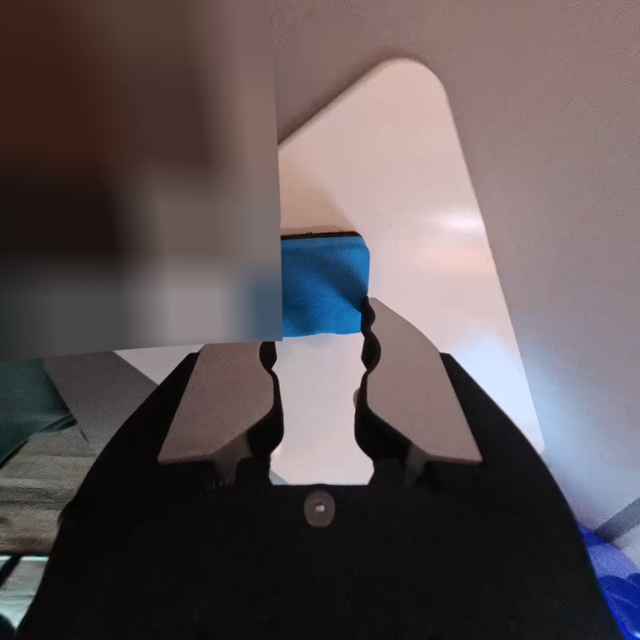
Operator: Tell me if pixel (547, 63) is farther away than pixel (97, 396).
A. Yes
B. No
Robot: B
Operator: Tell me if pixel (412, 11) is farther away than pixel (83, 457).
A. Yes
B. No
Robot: B
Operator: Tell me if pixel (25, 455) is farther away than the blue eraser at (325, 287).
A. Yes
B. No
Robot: A
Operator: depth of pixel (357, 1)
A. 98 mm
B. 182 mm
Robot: A
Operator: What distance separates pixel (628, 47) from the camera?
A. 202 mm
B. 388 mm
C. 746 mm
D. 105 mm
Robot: D
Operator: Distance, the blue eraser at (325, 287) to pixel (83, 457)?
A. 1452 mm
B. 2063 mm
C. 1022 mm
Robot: B
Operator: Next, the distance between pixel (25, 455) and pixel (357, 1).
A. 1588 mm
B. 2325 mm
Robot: B
